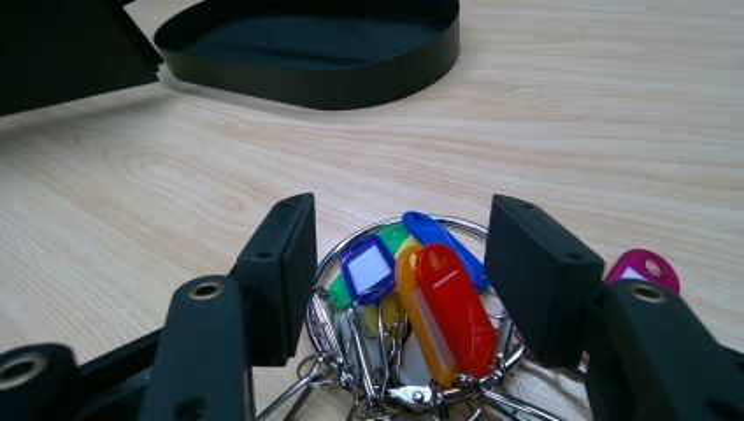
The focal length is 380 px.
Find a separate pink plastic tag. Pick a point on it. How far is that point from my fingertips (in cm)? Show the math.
Where the fingertips would meet: at (401, 232), depth ≈ 11.2 cm
Separate pink plastic tag: at (641, 265), depth ≈ 13.7 cm
Forward = object depth − fingertip depth = 13.7 − 11.2 = 2.5 cm
Right of the fingertips ≈ 8.9 cm
Down from the fingertips ≈ 1.4 cm
Straight-line distance = √(forward² + right² + down²) = √(2.5² + 8.9² + 1.4²) = 9.3 cm
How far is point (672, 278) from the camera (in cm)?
13.5
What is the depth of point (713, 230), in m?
0.151
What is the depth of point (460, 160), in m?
0.205
